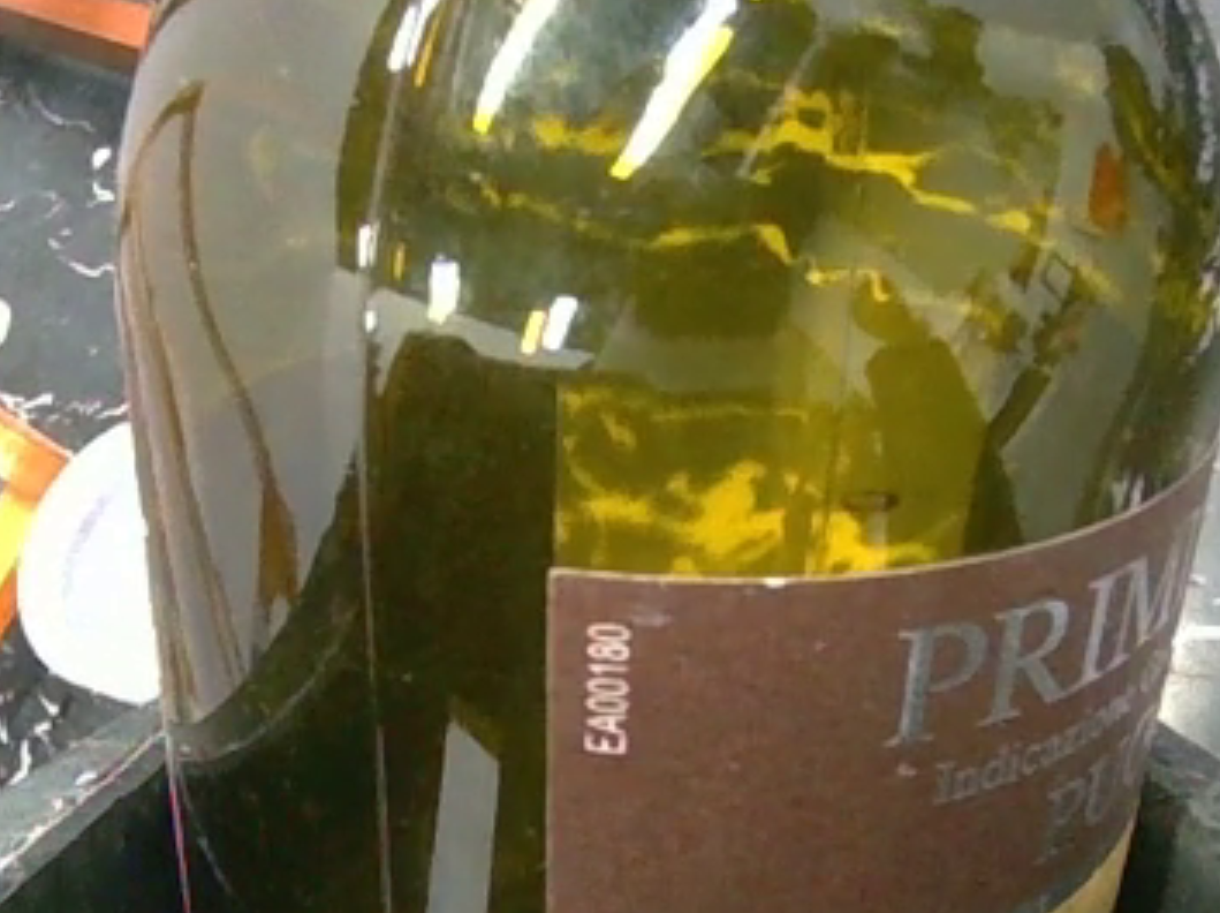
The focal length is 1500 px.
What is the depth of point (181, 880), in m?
0.123
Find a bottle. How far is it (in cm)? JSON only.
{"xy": [686, 185], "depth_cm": 7.0}
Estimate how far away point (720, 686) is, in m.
0.075
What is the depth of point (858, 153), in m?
0.071
